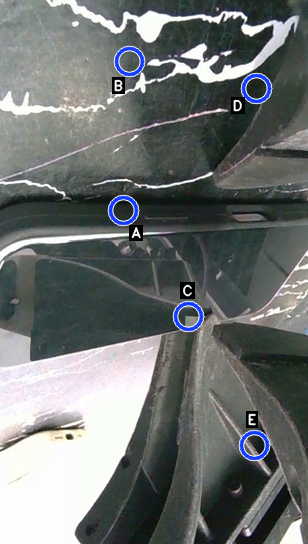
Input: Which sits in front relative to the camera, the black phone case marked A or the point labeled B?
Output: point labeled B
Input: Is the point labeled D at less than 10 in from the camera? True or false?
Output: true
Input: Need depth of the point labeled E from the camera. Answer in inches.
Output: 8.0
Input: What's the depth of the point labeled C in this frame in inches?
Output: 7.8
